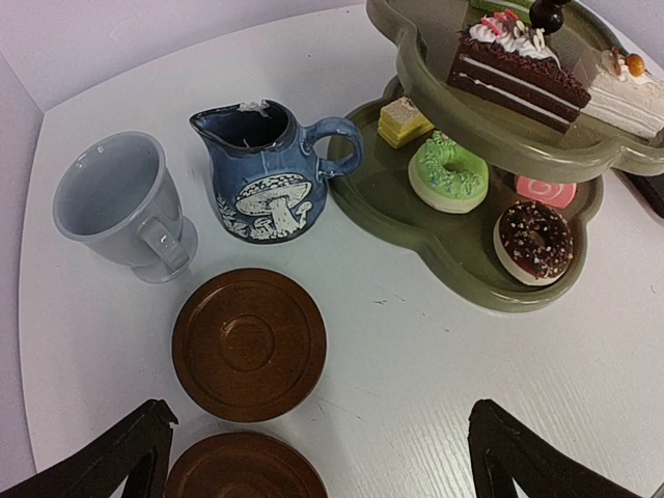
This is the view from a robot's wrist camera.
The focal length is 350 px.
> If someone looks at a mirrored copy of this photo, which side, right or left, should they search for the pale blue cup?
Right
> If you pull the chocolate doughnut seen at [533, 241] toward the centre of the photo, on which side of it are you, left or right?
Left
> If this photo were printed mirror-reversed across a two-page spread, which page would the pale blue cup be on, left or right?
Right
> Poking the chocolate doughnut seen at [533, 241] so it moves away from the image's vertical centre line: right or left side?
Left
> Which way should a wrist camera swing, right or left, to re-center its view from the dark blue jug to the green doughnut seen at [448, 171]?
Right
